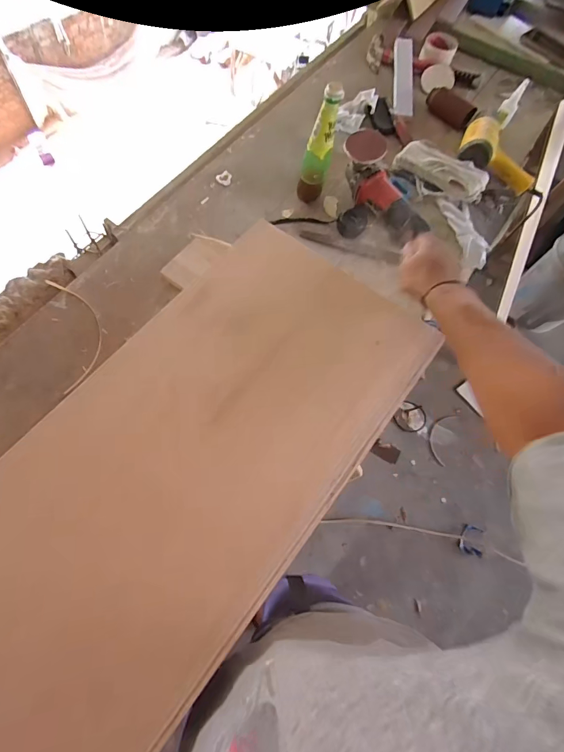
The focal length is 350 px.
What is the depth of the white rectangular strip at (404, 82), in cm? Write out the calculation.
Opposite edges: (403, 37), (402, 117)
Actual span ≈ 21.6 cm
Span in the image = √((403 − 402)² + (117 − 37)²) = 80 px
Depth = focal length × actual span / span in the image = 350 × 21.6 / 80 = 94.5 cm
